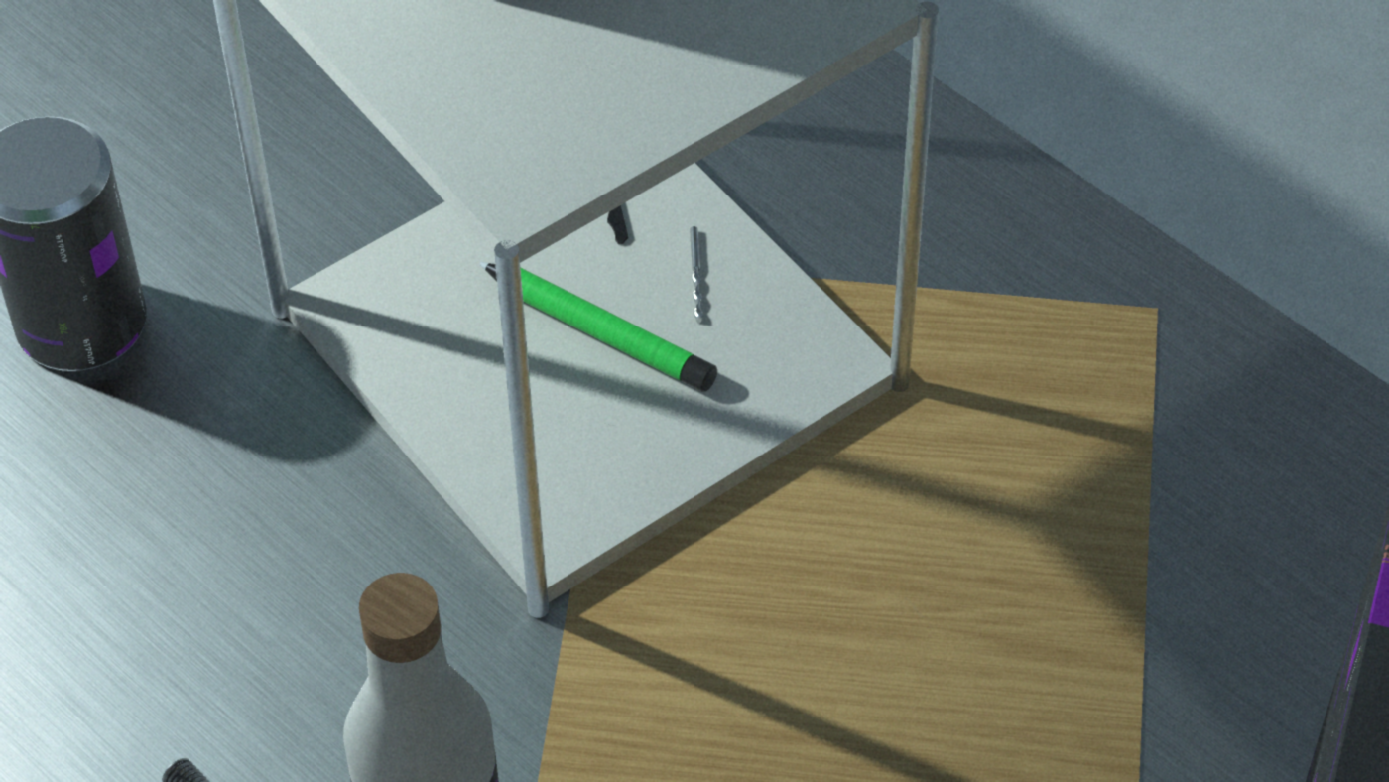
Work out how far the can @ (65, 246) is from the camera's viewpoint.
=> approximately 4.8 ft
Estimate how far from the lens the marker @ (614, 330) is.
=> approximately 5.0 ft
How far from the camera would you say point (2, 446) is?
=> approximately 5.0 ft
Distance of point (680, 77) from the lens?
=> approximately 4.2 ft
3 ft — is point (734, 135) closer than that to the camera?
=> no
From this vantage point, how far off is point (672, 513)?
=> approximately 4.8 ft
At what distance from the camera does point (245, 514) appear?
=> approximately 4.9 ft
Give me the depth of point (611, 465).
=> approximately 4.9 ft
